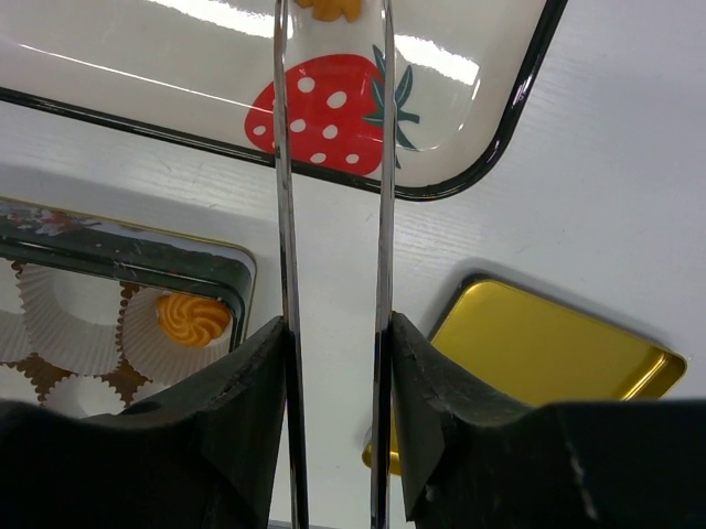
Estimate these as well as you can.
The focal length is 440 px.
Q1. If the white paper cup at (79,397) were shoved to the right across the picture, would it head toward the middle or the edge?
A) the middle B) the edge
A1. A

Q2. Which edge of the image, left or right, is the white paper cup closer to than the gripper is?
A) left B) right
A2. A

